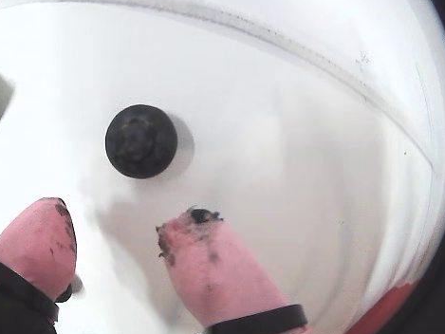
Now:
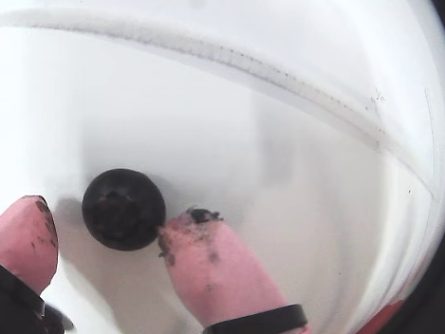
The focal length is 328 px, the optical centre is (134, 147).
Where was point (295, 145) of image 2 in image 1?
[295, 113]
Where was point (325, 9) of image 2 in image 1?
out of view
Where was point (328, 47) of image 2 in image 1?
[327, 21]
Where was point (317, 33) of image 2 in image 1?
[317, 7]
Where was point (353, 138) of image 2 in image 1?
[350, 105]
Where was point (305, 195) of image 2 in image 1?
[304, 159]
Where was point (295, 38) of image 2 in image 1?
[296, 12]
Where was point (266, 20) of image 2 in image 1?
out of view
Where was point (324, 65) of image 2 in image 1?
[323, 38]
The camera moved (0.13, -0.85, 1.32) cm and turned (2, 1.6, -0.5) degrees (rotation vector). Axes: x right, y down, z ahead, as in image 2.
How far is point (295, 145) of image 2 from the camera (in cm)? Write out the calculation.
Match in image 1: (295, 113)
Lens distortion: small
With the camera's turn undone = (295, 113) rotated by (-2, -1.6, 0.5) degrees = (284, 126)
Disparity in y = 126 - 145 = -19 px
Pixels from centre = 126 - 147 = -21 px
Depth = (focal length * move down - pixels from centre * move ahead) / disparity = (328 * (-0.85) - (-21) * 1.32) / (-19) = (-278.8 - (-27.72)) / (-19) = -251.08 / (-19) = 13.2 cm
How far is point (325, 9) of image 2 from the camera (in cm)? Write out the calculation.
Match in image 1: out of view, so can't triangulate
Depth by eye ≈ 13.8 cm
